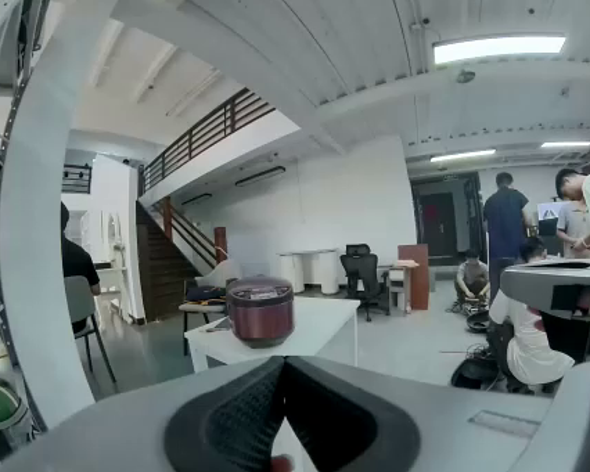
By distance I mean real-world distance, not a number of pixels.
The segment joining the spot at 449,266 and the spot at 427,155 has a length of 2.81 meters.
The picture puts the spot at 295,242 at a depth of 4.06 meters.
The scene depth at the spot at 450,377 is 1.24 meters.
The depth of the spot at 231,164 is 3.39 meters.
